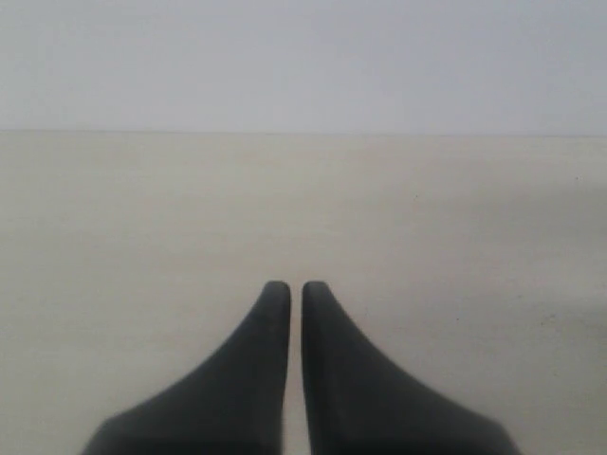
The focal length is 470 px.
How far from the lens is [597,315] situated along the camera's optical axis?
0.380 metres

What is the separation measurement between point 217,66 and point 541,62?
0.429 meters

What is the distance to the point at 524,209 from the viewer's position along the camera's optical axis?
1.690 feet

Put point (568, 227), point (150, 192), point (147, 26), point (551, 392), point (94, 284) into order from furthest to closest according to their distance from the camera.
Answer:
1. point (147, 26)
2. point (150, 192)
3. point (568, 227)
4. point (94, 284)
5. point (551, 392)

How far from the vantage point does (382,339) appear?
1.170 feet

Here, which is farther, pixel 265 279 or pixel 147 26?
pixel 147 26

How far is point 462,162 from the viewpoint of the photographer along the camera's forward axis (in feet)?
2.005

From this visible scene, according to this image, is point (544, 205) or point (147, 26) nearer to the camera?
point (544, 205)

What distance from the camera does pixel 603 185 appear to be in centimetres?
56.1

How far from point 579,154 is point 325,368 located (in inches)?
26.52

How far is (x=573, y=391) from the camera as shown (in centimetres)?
32.0

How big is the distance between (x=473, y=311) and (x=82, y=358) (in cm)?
30.2

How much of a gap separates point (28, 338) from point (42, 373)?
0.131 feet

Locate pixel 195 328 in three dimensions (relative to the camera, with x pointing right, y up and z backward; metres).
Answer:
(-0.083, -0.095, -0.366)

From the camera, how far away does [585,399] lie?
314 mm

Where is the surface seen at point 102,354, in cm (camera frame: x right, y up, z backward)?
(-14.5, -10.9, -34.5)

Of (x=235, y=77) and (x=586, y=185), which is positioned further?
(x=235, y=77)

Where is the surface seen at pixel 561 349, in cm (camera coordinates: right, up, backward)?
(19.3, -10.6, -35.0)

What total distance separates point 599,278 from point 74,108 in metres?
0.671

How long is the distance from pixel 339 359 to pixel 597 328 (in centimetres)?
37.3

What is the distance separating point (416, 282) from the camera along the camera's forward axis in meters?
0.412

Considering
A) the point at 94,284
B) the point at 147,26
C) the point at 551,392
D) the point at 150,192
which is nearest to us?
the point at 551,392

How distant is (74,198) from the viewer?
0.531m
